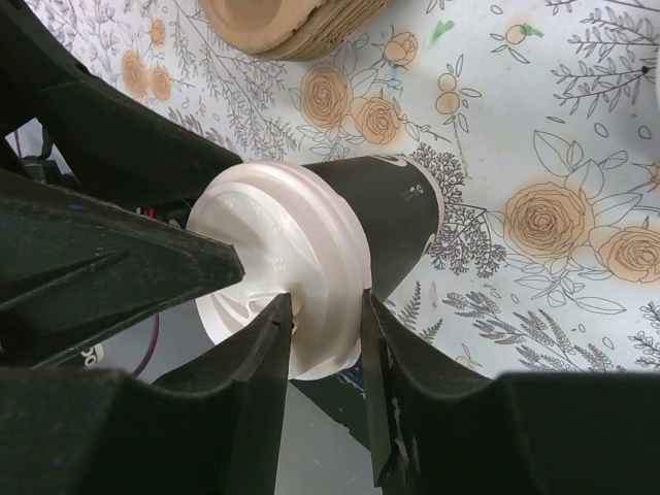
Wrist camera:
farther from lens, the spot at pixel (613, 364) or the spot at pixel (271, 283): The spot at pixel (613, 364)
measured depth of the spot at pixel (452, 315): 249 mm
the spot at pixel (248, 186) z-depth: 141 mm
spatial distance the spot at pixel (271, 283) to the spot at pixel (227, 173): 45 mm
